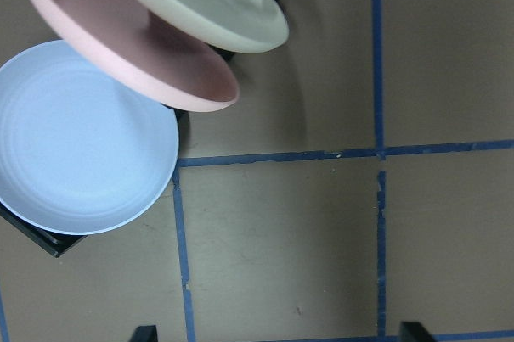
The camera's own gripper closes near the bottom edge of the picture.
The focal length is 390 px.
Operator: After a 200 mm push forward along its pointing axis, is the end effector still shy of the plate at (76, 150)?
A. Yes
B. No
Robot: A. Yes
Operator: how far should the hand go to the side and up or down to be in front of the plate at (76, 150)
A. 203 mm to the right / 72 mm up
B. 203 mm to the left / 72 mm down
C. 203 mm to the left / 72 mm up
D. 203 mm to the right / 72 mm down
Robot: C. 203 mm to the left / 72 mm up
